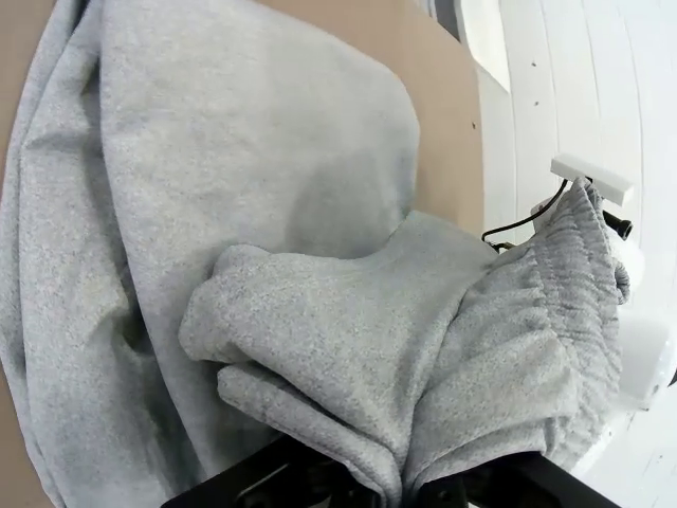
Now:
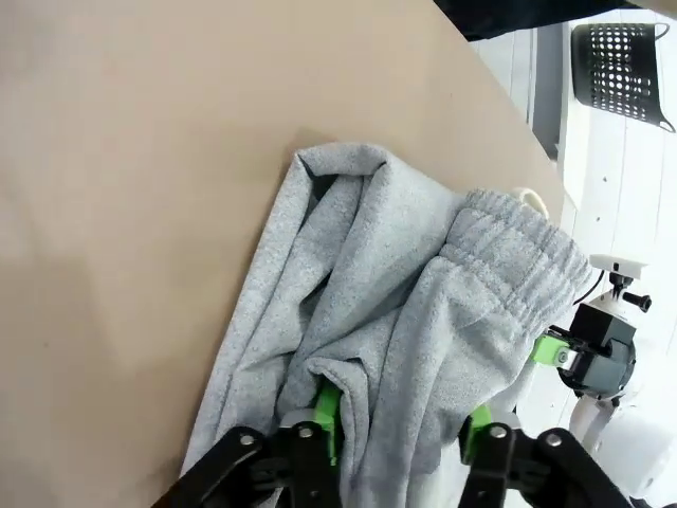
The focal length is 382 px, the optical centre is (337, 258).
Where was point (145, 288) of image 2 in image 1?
out of view
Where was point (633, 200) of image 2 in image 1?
[568, 77]
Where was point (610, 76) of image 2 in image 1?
out of view
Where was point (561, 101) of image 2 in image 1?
out of view
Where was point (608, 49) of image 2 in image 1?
out of view
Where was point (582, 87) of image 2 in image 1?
out of view
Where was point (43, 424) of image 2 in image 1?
out of view
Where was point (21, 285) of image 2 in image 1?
out of view
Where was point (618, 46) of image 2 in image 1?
out of view
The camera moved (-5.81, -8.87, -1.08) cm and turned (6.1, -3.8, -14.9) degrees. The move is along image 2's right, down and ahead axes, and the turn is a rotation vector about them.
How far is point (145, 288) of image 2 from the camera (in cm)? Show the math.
In image 1: out of view, so can't triangulate
Depth ≈ 9.5 cm
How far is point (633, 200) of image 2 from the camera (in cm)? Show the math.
In image 1: (568, 77)
Lens distortion: too large to triangulate
Depth ≈ 118.3 cm
